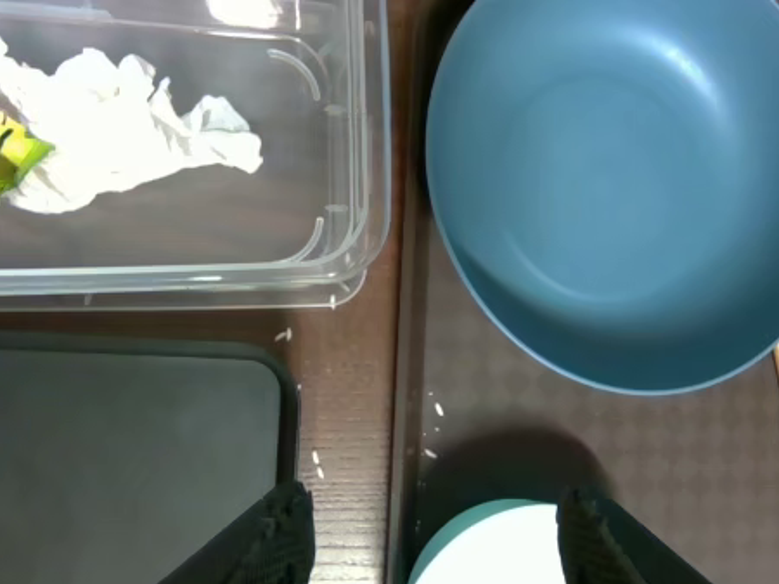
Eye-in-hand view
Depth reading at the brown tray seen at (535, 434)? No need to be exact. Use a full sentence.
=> The camera sees the brown tray seen at (535, 434) at a depth of 28 cm.
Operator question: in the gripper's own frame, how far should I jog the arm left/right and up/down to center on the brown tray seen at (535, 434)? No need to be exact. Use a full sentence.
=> The alignment correction needed for the brown tray seen at (535, 434) in gripper coordinates is 5 cm right and 11 cm down.
